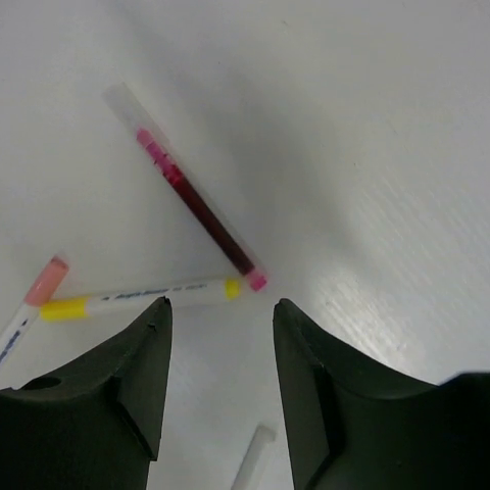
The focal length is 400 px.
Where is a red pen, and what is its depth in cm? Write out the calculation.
Position in the image: (118, 97)
Endpoints: (112, 88), (264, 286)
Size in the image = √((264 - 112)² + (286 - 88)²) = 250 px
True size ≈ 14.4 cm
Depth = focal length × true size / size in the image = 400 × 14.4 / 250 = 23.0 cm
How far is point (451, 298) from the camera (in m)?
0.218
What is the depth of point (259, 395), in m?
0.238
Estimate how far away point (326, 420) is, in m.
0.073
